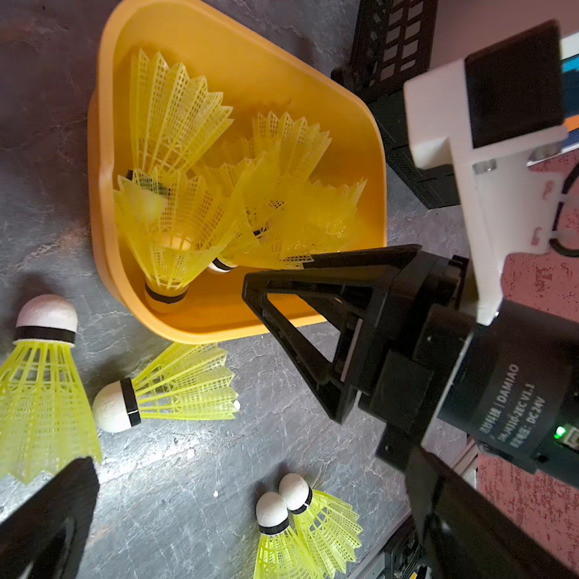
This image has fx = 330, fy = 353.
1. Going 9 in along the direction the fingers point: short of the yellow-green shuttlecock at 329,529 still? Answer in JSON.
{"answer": false}
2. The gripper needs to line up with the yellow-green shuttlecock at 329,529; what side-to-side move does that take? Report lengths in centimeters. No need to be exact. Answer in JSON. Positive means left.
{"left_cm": -7}
